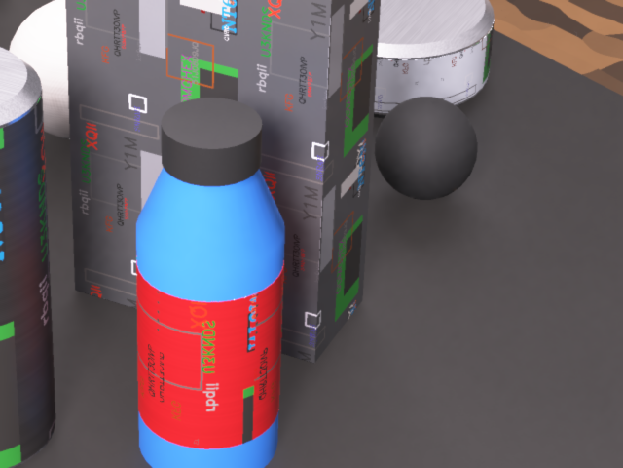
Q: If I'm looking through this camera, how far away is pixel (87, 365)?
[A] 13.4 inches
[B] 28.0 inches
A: B
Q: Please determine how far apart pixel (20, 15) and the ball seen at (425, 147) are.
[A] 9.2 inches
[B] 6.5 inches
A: A
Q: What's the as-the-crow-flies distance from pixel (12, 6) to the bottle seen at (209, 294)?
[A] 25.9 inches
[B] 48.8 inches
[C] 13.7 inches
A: C
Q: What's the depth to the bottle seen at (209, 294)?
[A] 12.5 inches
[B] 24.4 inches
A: B
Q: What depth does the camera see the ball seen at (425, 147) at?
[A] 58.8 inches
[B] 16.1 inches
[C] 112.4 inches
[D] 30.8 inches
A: D
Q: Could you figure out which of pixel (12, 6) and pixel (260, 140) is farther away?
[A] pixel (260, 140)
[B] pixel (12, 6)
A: B
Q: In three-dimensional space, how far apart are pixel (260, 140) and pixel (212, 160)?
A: 0.7 inches
